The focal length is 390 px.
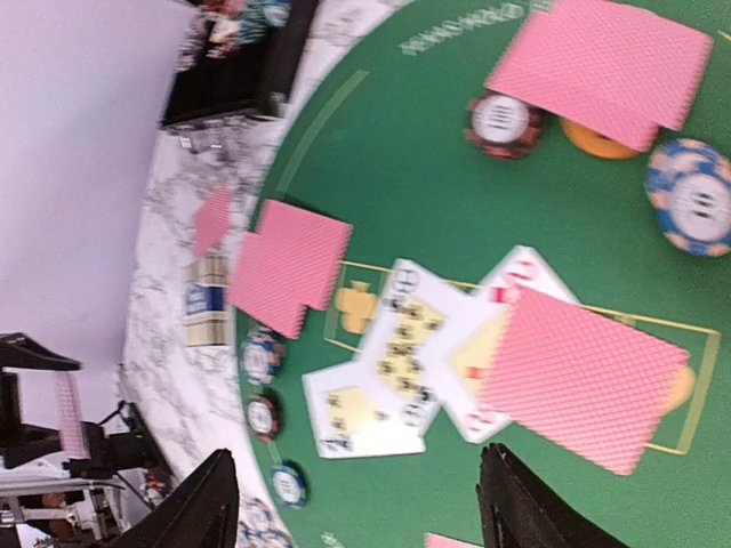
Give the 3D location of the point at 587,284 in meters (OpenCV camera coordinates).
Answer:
(0.105, 0.006, 0.158)

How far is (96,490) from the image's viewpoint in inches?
39.91

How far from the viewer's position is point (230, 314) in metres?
0.37

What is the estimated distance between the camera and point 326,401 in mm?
266

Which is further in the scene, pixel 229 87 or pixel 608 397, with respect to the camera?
pixel 229 87

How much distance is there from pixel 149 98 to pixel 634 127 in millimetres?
720

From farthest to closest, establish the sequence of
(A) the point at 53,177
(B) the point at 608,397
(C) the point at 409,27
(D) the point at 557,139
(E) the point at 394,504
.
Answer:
(A) the point at 53,177, (C) the point at 409,27, (E) the point at 394,504, (D) the point at 557,139, (B) the point at 608,397

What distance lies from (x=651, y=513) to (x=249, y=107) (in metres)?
0.39

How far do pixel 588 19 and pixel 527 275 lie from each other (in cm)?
14.3

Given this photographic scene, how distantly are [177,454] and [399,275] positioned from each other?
42.9cm

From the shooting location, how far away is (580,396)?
0.15 m

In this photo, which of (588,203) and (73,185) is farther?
(73,185)

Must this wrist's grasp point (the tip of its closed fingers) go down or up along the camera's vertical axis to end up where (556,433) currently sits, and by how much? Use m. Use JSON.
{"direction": "down", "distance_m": 0.025}

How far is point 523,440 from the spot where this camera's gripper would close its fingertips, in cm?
11.7

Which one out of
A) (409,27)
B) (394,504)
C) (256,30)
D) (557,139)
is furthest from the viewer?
(256,30)

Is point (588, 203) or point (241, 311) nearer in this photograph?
point (588, 203)

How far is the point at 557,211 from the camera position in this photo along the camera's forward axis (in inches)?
6.71

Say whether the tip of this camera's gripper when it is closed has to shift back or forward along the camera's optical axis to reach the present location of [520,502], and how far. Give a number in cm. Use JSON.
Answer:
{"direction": "back", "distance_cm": 2.5}

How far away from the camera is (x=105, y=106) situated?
1.793ft

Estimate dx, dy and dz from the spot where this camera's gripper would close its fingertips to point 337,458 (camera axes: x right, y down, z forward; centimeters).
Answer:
(-1.4, 7.9, 16.1)

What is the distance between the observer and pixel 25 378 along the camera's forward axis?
1.821 feet

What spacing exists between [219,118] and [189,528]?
377 millimetres

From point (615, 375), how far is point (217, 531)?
0.16m

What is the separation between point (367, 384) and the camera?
242mm

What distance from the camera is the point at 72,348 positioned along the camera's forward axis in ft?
2.02

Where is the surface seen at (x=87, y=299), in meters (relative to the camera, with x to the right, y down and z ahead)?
(-0.503, 0.053, 0.619)

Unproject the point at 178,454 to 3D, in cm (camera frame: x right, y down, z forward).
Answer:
(-23.9, 24.8, 45.5)
